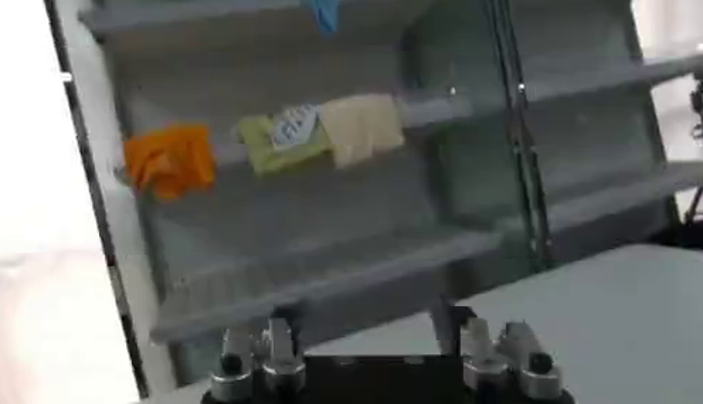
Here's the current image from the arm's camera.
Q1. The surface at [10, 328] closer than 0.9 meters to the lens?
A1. No.

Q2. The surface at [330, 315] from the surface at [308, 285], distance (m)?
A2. 0.387 meters.

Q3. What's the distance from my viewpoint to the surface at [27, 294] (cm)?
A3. 148.8 centimeters.

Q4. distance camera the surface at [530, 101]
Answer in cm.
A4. 128.3 centimeters.

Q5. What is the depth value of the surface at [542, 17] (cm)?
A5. 173.3 centimeters.

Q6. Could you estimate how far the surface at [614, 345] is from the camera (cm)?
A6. 44.3 centimeters.

